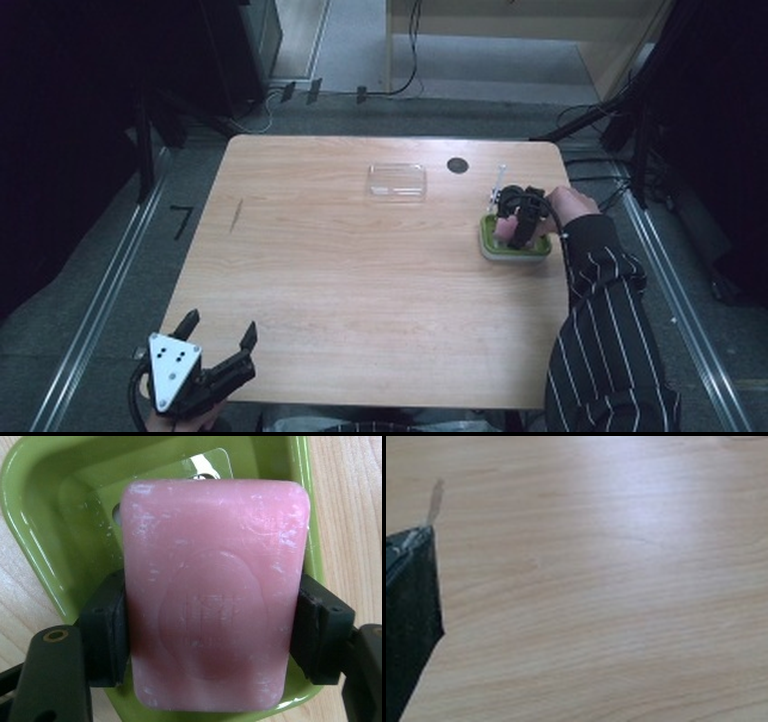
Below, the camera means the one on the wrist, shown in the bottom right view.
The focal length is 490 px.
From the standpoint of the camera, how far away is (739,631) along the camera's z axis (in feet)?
0.936

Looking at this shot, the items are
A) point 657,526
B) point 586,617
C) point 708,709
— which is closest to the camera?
point 708,709

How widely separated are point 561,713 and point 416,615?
0.180 metres

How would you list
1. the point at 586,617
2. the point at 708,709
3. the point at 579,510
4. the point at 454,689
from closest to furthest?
the point at 708,709 → the point at 454,689 → the point at 586,617 → the point at 579,510

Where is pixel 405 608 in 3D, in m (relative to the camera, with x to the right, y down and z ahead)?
(-0.030, 0.005, 0.085)

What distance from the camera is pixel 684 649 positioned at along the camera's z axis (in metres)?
0.280

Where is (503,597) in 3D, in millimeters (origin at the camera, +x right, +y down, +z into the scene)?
(-49, 12, 323)

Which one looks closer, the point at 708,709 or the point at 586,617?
the point at 708,709

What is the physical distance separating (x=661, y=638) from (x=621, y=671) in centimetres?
3.3

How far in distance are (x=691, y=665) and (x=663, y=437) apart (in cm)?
27.1

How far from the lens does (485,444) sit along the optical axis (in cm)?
49.0

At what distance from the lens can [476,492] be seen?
42.2cm

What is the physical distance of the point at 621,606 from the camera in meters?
0.308

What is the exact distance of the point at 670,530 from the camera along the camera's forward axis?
0.359 m

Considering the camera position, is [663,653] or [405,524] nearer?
[663,653]

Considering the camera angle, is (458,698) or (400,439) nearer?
(458,698)

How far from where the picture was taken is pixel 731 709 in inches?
9.83

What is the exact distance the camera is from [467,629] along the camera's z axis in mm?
305

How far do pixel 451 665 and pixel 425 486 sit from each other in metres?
0.212

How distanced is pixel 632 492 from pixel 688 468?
0.061 meters

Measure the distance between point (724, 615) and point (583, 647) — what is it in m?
0.087

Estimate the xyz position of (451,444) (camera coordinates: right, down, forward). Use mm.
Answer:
(-130, -141, 496)

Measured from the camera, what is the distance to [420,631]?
0.092 metres
